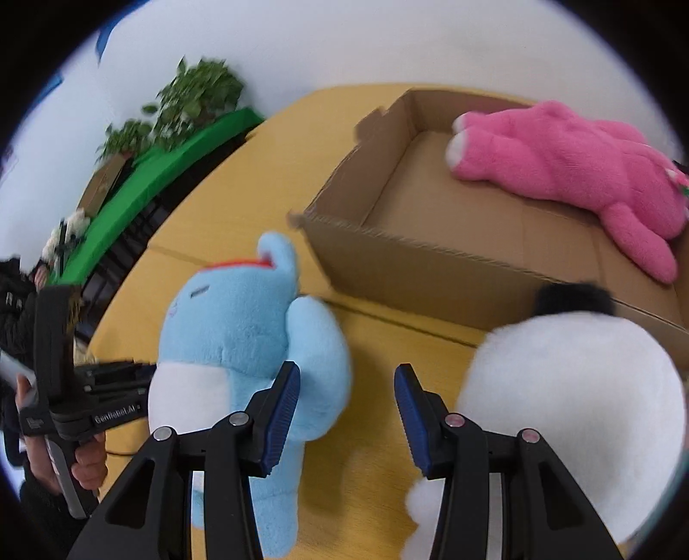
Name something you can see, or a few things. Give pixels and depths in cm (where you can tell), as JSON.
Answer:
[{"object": "pink plush animal", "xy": [568, 173]}, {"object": "brown cardboard box", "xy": [451, 262], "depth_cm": 13.7}, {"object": "black tuft", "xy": [574, 299]}]

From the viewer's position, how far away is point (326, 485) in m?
0.153

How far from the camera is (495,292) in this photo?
141 mm

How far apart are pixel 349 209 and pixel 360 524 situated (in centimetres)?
25.8

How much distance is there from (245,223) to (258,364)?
265mm

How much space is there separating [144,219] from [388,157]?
102.3cm

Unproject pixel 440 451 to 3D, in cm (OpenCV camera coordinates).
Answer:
(2.7, 4.4, 6.3)

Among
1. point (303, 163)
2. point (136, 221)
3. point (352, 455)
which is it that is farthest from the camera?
point (136, 221)

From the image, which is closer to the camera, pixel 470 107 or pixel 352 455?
pixel 352 455

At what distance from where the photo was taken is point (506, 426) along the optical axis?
85 millimetres

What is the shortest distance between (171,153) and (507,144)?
119.1cm

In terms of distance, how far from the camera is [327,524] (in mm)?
135

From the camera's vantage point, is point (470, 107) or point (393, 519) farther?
point (470, 107)

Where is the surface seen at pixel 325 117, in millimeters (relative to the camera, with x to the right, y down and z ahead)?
(-47, -420, 513)

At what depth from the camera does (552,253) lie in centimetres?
20.2

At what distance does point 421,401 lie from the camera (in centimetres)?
8.5

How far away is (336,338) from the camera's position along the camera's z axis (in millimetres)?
136

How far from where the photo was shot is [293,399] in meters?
0.103
